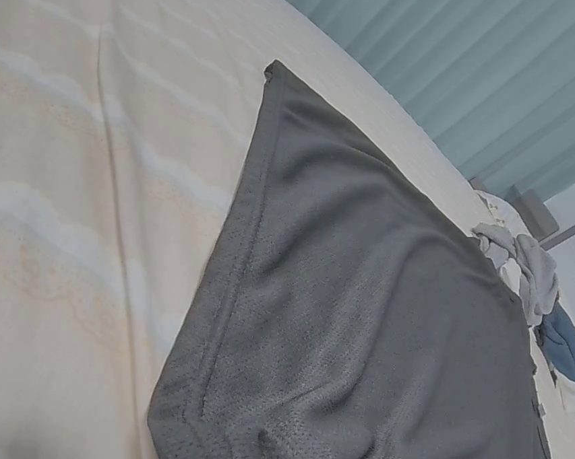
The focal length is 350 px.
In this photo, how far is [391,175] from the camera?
0.401 metres

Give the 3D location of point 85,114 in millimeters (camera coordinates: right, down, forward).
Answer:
(-90, -58, 148)

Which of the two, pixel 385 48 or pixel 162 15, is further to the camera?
pixel 385 48

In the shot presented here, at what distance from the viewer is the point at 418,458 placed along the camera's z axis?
167 millimetres

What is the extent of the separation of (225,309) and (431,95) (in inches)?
69.36

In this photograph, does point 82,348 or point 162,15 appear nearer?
point 82,348

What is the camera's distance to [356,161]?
34.8 cm

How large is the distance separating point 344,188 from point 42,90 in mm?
215

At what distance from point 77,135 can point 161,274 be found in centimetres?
7.4

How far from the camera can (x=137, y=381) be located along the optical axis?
92 mm

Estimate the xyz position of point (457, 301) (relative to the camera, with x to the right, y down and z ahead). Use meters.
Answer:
(0.176, 0.066, 0.349)

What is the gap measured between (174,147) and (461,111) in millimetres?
1790

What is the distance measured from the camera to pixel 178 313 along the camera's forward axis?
0.118m

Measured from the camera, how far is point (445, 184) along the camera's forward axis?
86.2cm

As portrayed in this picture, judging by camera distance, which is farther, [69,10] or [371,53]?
[371,53]

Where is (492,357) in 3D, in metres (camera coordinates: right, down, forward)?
(0.231, 0.127, 0.353)

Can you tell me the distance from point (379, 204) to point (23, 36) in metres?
0.294

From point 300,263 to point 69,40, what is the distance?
0.616ft

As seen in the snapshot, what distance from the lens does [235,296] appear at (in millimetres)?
140

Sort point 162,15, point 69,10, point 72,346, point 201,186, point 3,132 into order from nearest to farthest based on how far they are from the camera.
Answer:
point 72,346
point 3,132
point 201,186
point 69,10
point 162,15

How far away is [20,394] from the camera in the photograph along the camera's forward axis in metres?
0.067

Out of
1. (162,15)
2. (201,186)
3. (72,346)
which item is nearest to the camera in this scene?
(72,346)

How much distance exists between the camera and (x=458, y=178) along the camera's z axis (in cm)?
127.4
